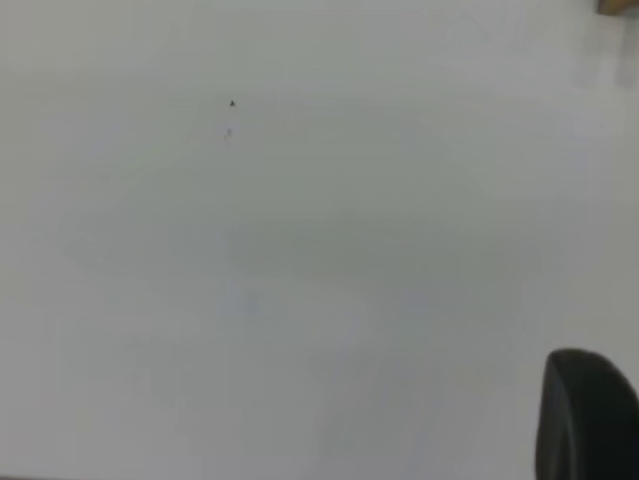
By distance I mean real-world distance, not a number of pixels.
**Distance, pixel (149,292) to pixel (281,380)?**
0.092 m.

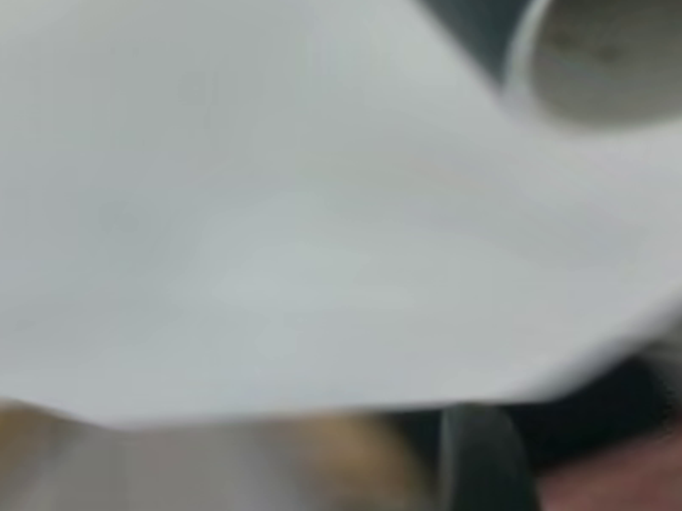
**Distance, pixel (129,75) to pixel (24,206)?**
0.062 m.

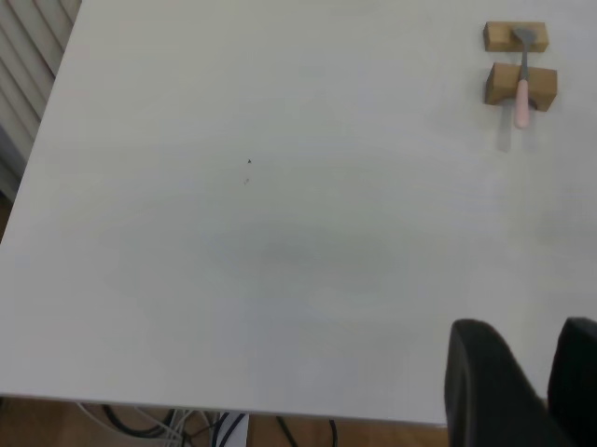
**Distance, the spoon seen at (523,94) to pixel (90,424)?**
1.254 m.

